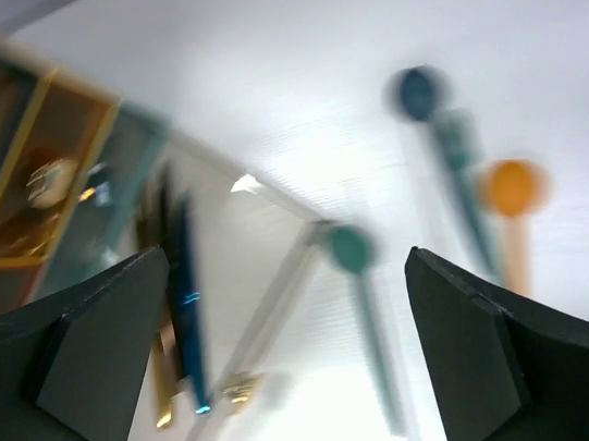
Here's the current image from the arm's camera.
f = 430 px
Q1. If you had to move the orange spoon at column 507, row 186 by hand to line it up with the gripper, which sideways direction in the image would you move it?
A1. left

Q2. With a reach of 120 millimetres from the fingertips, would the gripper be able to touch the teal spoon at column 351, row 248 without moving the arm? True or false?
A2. False.

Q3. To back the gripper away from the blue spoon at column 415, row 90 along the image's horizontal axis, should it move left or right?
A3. left

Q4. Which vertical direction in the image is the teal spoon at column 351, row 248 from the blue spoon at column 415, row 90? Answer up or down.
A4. down

